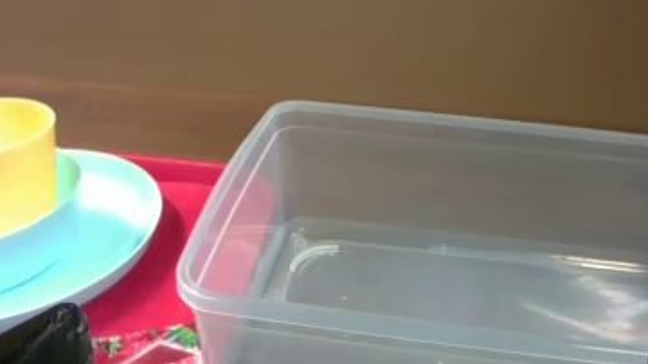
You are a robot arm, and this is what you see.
> Which way should the camera pan to push the light blue plate @ <117, 199> out of the frame as quickly as possible: right or left?
Right
> One statement says the red tray @ <143, 303> is right of the image centre; another says it is left. Which should be rejected, the second or the first?
The first
